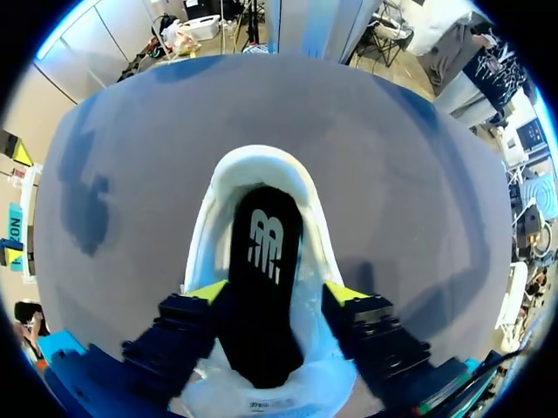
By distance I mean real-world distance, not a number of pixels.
The distance from the point at 134,174 to the point at 408,194 is 379 mm.
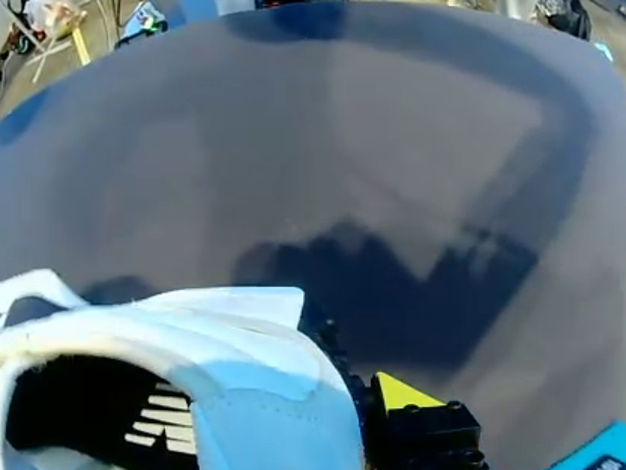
The distance from the point at 81,265 to the point at 177,30 is 297 mm.
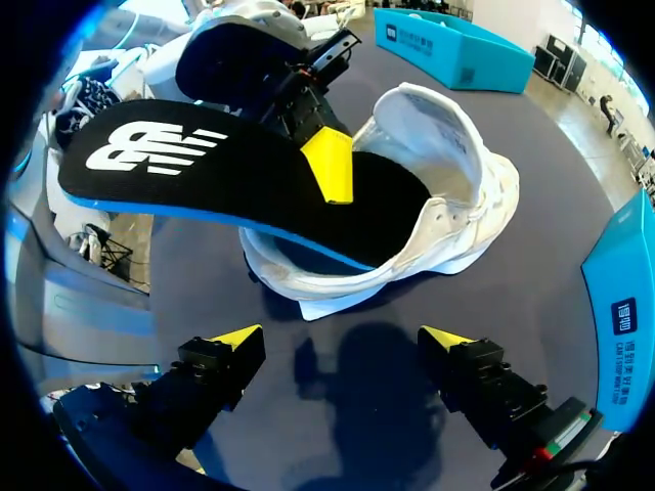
The distance from the point at 186,269 to the point at 439,416 is 355 mm.
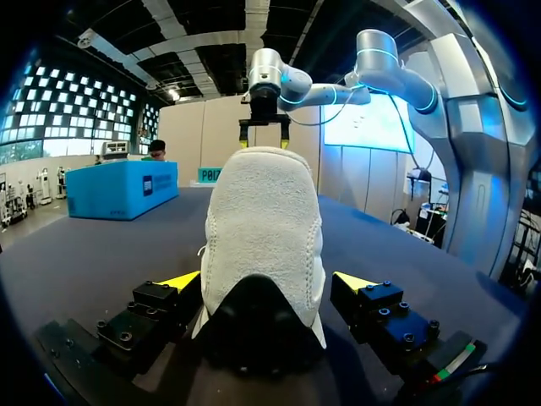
The distance from the point at 324,168 to the point at 367,211 is 955 mm.
